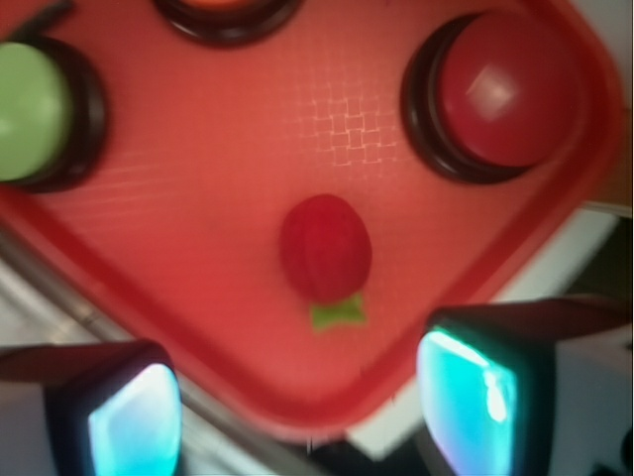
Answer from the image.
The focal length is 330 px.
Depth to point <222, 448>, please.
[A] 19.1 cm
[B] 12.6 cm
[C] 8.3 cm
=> A
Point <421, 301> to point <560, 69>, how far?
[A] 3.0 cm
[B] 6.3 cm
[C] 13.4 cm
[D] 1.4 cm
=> C
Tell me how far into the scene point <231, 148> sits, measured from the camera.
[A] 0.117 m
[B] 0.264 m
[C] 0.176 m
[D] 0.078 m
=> C
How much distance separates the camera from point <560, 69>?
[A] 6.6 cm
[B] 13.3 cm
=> B
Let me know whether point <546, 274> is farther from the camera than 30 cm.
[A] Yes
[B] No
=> B
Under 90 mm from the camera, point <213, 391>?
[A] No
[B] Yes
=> A
